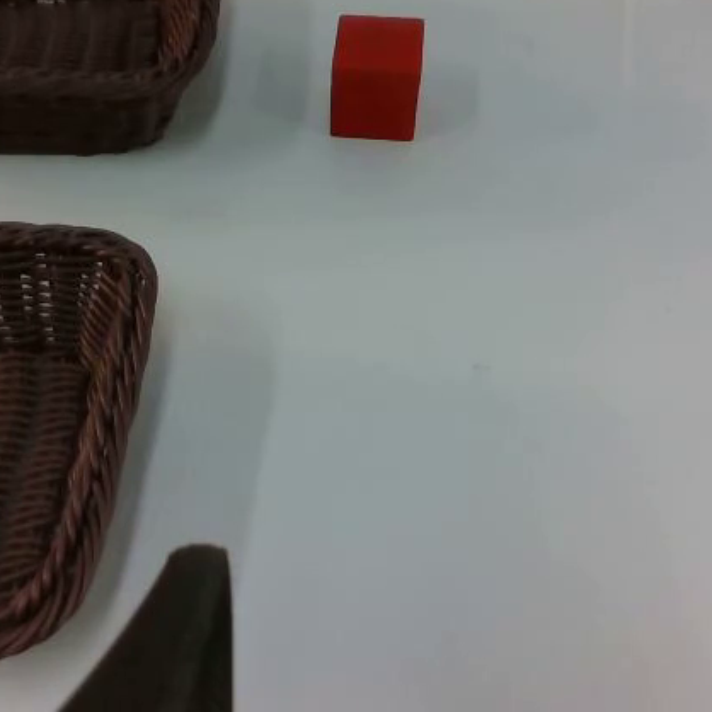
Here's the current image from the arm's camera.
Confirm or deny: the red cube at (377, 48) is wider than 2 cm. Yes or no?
Yes.
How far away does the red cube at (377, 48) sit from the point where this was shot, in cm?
57.2
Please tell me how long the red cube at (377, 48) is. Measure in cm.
6.7
